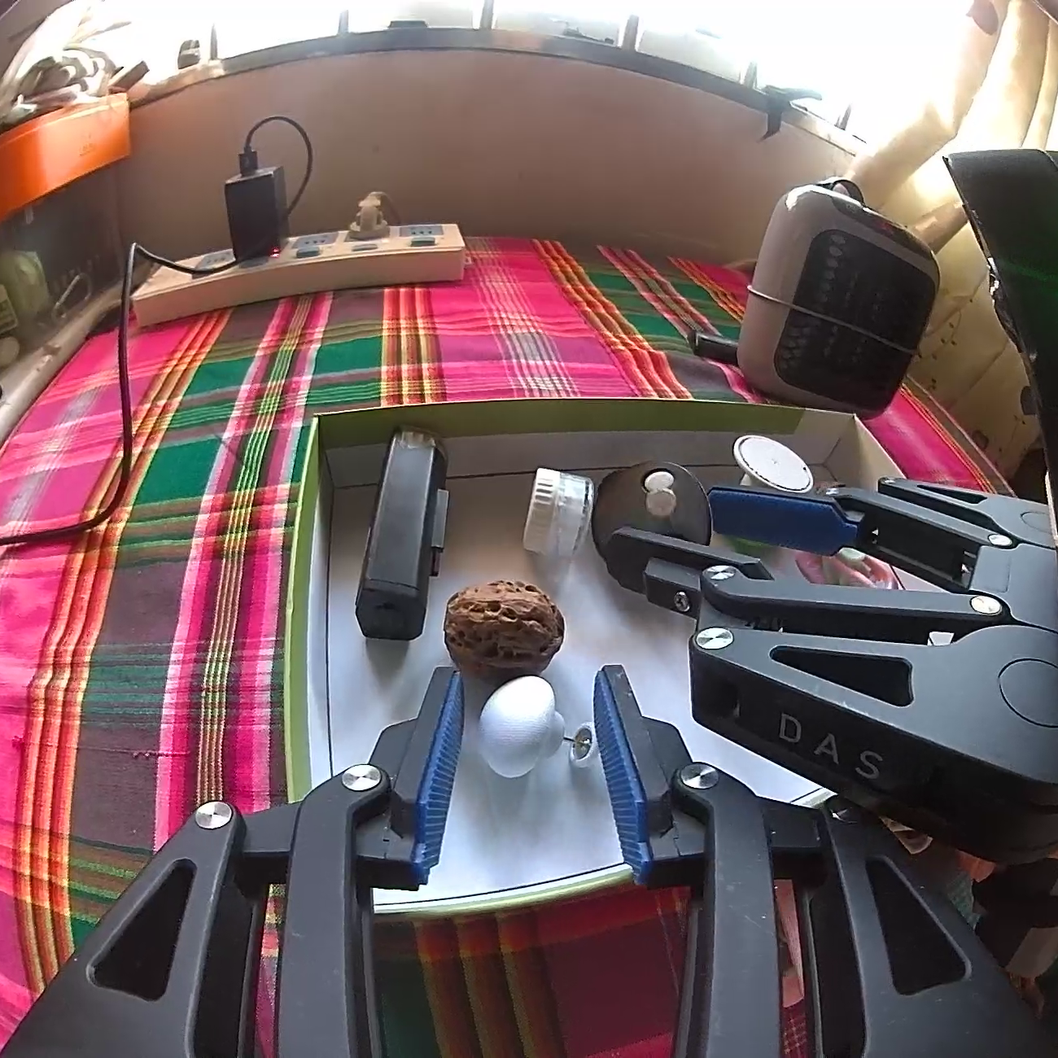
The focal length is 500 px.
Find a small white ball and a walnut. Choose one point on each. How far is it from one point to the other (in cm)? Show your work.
Small white ball: at (519, 718), depth ≈ 11.1 cm
Walnut: at (501, 626), depth ≈ 12.3 cm
Difference across the image ≈ 2.0 cm
Depth difference = 12.3 − 11.1 = 1.2 cm
Distance = √(difference across the image² + depth difference²) = √(2.0² + 1.2²) = 2.3 cm
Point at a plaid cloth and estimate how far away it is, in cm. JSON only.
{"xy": [126, 696], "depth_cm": 11.8}
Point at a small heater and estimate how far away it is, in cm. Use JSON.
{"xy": [845, 284], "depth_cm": 19.9}
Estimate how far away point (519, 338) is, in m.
0.265
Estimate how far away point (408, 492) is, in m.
0.145
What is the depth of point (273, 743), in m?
0.121
